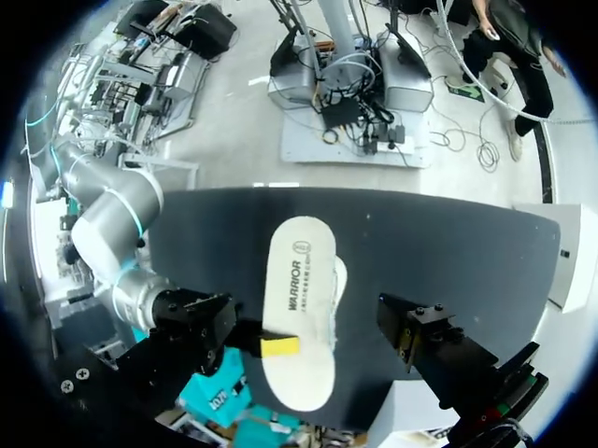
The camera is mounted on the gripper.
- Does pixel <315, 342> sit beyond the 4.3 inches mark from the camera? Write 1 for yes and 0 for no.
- 1
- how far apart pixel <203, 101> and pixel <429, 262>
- 188.6 centimeters
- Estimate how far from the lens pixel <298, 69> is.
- 70.8 centimeters
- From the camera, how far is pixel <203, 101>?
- 127.7 centimeters
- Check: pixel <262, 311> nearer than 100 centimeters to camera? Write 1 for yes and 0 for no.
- 1
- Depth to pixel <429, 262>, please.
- 27.3 centimeters
